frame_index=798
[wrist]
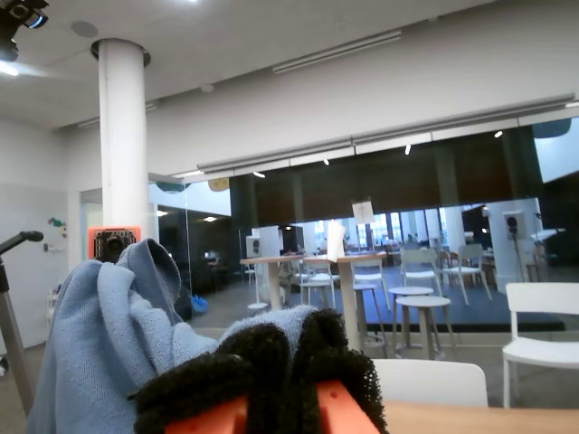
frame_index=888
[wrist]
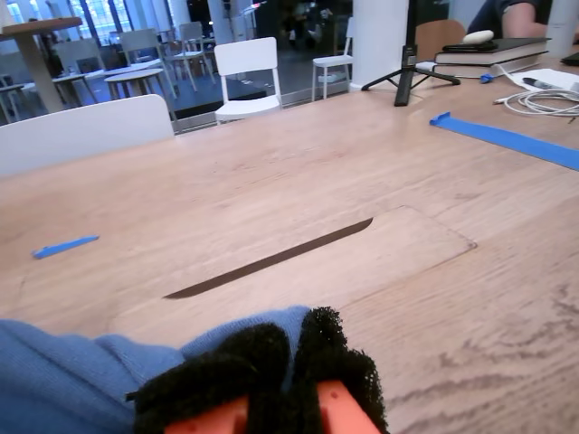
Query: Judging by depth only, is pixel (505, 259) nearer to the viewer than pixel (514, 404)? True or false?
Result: false
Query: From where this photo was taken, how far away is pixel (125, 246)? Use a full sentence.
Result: Seen from the camera, pixel (125, 246) lies at a depth of 0.317 metres.
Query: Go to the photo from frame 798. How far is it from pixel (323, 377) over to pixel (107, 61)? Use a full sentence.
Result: Measured point to point, pixel (323, 377) and pixel (107, 61) are 2.857 metres apart.
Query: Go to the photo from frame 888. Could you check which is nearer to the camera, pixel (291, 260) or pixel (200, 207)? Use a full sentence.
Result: When pixel (291, 260) and pixel (200, 207) are compared by distance to the camera, the closer is pixel (291, 260).
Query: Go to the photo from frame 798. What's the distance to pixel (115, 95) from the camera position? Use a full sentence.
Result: Pixel (115, 95) appears at a camera distance of 2.349 metres.
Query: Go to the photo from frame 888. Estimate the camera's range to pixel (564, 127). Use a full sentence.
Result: The estimated depth of pixel (564, 127) from the camera is 0.412 metres.
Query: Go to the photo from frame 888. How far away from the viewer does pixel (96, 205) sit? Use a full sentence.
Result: Looking through the camera, pixel (96, 205) is about 0.422 metres away.
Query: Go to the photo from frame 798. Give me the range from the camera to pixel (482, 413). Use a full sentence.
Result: The range from the camera to pixel (482, 413) is 0.733 metres.
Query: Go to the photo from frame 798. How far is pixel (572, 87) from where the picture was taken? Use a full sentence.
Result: The range from the camera to pixel (572, 87) is 1.935 metres.
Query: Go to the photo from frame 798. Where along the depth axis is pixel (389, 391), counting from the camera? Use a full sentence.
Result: From where the picture was taken, pixel (389, 391) is about 0.889 metres away.
